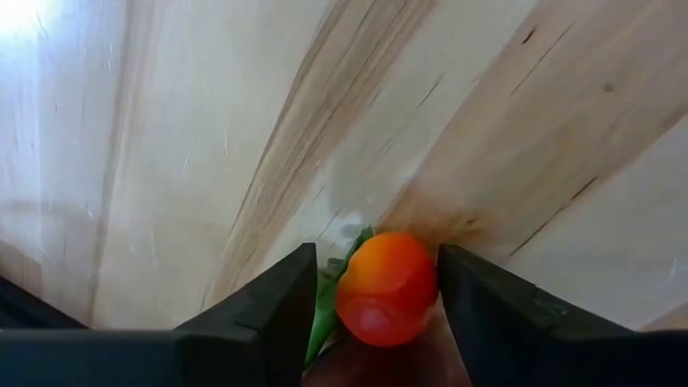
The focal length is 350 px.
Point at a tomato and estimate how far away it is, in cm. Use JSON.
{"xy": [388, 283], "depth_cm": 9.7}
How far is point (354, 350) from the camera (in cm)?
11.5
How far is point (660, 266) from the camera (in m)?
0.098
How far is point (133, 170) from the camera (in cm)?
13.5
